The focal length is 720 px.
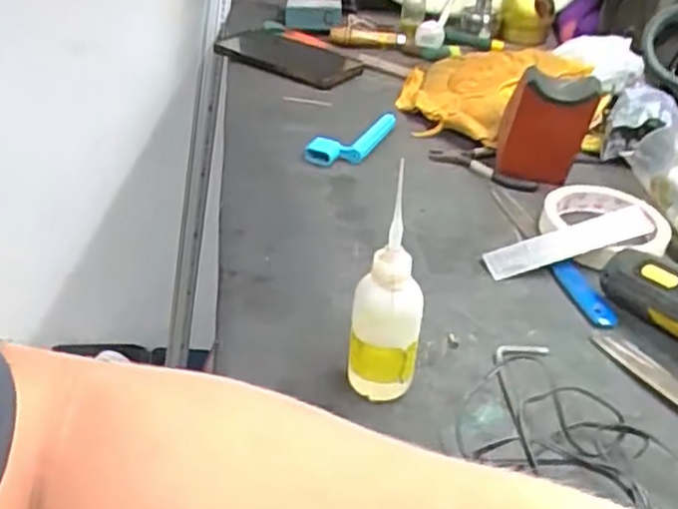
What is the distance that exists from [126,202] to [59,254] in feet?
0.942

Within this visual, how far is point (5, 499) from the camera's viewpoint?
0.883 ft

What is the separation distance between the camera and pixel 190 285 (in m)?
1.213

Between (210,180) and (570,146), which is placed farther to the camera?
(210,180)

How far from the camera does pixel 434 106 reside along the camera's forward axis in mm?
748

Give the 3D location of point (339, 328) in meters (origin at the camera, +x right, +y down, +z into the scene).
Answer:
(0.000, 0.046, 0.447)

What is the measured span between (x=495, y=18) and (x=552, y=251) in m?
0.585

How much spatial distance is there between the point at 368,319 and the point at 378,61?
1.776ft

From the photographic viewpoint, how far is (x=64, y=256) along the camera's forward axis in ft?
4.862

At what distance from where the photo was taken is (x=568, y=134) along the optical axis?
59.8cm

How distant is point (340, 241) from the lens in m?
0.537

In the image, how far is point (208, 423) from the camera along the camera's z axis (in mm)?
278

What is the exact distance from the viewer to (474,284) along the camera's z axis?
0.496 m

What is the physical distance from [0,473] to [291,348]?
0.221 m

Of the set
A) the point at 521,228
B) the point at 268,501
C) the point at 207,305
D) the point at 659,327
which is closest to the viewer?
the point at 268,501

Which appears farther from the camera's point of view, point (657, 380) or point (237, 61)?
point (237, 61)

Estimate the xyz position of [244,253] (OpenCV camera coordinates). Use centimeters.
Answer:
(-6.8, -0.1, 51.4)

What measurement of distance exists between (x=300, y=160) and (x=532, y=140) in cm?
20.8

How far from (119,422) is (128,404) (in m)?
0.010

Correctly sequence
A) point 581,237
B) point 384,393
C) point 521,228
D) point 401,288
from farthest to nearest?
1. point 521,228
2. point 581,237
3. point 384,393
4. point 401,288

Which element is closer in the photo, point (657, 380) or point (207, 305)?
point (657, 380)

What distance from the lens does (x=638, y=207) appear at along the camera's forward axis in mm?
532

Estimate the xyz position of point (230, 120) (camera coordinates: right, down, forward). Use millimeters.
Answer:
(-129, -160, 855)
